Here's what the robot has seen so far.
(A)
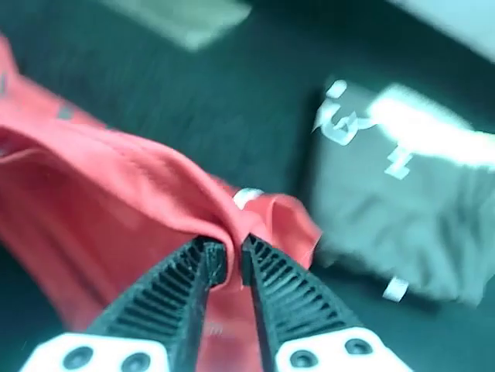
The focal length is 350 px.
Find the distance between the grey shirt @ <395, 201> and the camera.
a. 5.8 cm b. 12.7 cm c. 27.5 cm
c. 27.5 cm
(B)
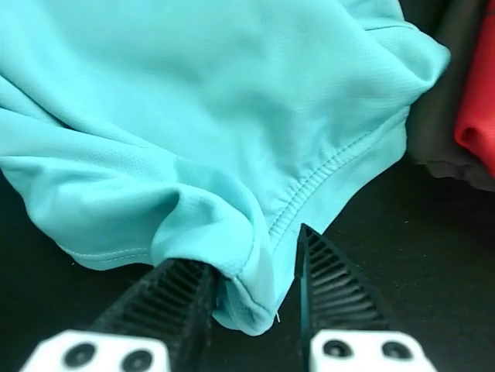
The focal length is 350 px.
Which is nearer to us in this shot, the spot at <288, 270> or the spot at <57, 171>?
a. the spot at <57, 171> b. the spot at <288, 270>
a. the spot at <57, 171>
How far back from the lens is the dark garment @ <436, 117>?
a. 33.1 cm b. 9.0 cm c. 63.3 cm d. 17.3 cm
d. 17.3 cm
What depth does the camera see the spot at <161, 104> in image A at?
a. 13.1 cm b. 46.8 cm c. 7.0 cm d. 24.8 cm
d. 24.8 cm
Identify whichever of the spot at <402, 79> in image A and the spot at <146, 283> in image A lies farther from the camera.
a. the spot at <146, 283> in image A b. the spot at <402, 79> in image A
b. the spot at <402, 79> in image A
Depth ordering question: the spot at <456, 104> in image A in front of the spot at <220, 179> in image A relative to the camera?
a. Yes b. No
b. No
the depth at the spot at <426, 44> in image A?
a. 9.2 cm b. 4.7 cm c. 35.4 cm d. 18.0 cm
c. 35.4 cm
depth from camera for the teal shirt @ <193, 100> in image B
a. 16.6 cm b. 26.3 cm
a. 16.6 cm
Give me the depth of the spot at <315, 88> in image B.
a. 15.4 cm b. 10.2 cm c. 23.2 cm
a. 15.4 cm
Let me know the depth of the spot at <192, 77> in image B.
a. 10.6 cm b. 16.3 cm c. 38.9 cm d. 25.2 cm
b. 16.3 cm
